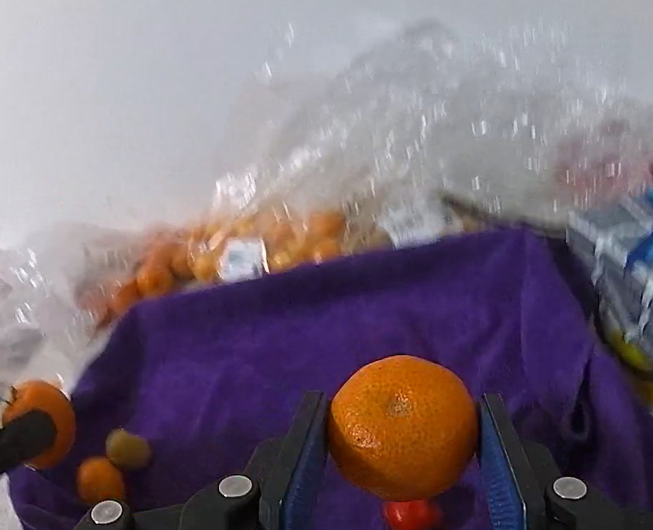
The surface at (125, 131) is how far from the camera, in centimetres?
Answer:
47 cm.
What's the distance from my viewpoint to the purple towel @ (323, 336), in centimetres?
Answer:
29 cm.
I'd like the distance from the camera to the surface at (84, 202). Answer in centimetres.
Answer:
54 cm.
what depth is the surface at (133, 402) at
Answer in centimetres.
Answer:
30 cm.
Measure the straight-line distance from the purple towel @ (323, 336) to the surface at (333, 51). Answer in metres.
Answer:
0.26 m.
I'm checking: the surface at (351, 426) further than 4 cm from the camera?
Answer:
Yes.
